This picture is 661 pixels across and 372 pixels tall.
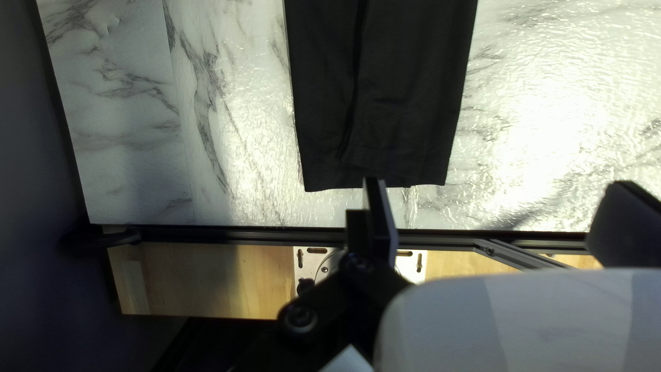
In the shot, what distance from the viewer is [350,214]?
13.8 cm

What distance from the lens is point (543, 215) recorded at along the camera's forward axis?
48.8cm

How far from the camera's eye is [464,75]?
436mm

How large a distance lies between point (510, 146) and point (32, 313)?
0.644 meters

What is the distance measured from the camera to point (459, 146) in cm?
46.8

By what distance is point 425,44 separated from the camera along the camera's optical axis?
0.429 meters

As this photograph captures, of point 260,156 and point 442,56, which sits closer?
point 442,56

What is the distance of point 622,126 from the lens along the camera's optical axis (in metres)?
0.444

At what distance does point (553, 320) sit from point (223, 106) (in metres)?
0.462

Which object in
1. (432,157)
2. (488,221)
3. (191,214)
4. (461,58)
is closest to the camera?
(461,58)

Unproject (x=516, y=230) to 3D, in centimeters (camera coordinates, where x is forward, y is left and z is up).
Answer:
(49.8, -24.4, -4.4)

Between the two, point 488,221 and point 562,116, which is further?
point 488,221

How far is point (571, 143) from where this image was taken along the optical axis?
45.6 cm

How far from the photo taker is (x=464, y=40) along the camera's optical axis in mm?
424

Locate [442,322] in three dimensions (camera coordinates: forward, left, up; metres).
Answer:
(0.074, -0.022, -0.025)

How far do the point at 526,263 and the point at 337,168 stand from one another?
9.95 inches

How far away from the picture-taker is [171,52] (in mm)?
459

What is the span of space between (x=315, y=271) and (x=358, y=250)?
1.455ft

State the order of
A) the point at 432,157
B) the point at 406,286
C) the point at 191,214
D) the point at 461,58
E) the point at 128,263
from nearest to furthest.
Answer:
the point at 406,286
the point at 461,58
the point at 432,157
the point at 191,214
the point at 128,263

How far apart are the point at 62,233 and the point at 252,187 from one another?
280 mm

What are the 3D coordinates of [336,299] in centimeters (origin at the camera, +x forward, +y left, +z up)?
(10.4, -0.1, -2.8)

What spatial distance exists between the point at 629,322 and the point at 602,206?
0.295 feet

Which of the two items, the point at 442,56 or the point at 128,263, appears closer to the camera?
the point at 442,56
